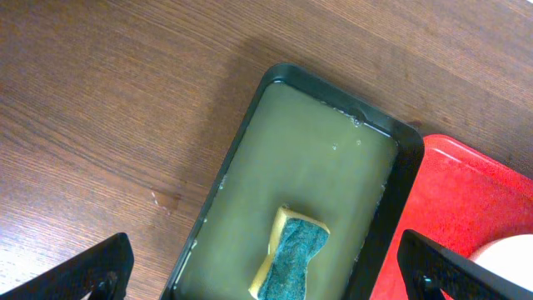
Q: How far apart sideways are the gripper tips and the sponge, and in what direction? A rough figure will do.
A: Best guess: 3 centimetres right.
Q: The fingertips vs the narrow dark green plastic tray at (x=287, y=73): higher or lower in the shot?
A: In the shot, the fingertips appear lower than the narrow dark green plastic tray at (x=287, y=73).
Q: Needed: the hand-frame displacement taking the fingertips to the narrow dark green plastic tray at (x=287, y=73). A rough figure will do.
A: Move 2 centimetres right, 2 centimetres up and 22 centimetres forward.
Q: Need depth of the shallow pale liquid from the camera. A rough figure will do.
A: It's about 31 centimetres away.
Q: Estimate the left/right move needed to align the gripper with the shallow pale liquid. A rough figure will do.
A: Maybe 5 centimetres right.
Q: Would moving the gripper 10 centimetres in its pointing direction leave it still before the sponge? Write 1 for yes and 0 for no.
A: 1
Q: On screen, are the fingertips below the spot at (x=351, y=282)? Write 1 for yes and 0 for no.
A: 0.
